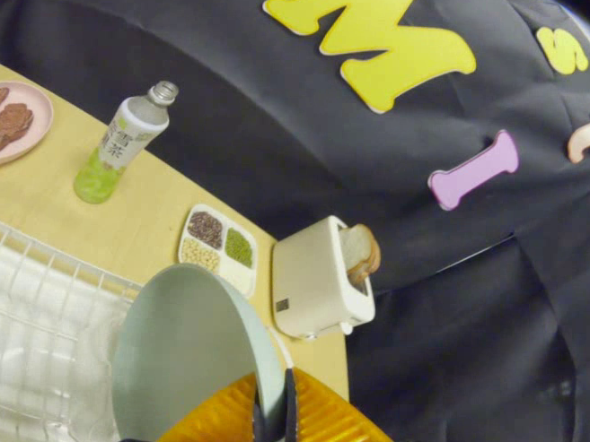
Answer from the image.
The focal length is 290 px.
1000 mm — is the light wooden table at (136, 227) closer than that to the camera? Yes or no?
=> yes
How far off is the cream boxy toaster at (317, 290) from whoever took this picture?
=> 506 mm
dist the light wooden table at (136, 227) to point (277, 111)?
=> 351 mm
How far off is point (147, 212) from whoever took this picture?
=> 455 mm
